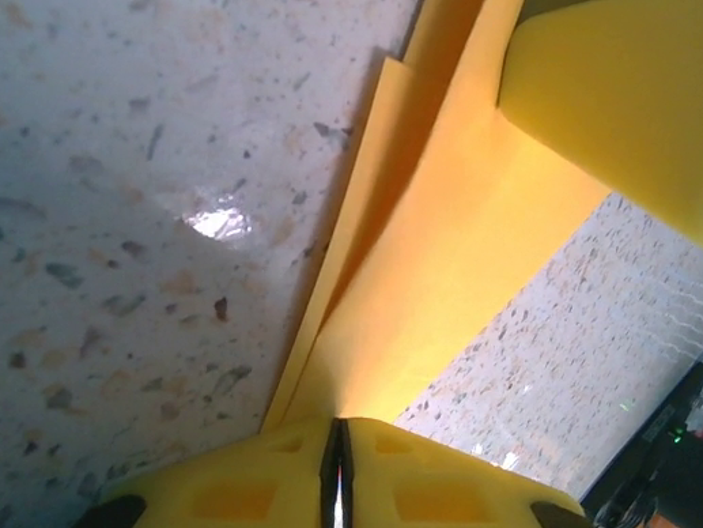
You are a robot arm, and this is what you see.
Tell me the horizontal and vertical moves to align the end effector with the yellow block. right by 38 millimetres, up by 60 millimetres
